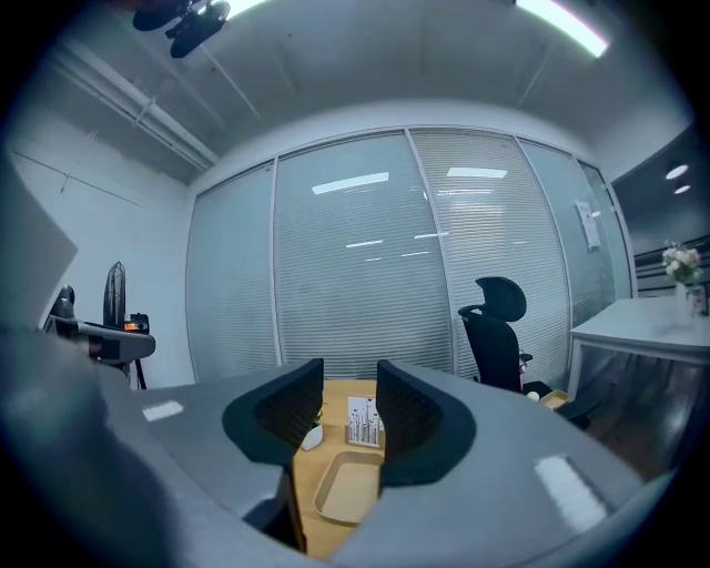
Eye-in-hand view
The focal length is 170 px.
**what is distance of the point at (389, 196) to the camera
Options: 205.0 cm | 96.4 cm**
96.4 cm

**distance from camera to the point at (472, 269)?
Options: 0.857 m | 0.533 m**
0.857 m

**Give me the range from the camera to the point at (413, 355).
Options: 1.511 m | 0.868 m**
0.868 m

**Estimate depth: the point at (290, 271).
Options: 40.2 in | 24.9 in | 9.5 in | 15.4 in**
40.2 in

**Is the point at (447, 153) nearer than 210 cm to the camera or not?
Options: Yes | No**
Yes

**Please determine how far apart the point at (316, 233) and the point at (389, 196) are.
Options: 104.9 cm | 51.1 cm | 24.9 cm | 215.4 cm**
51.1 cm

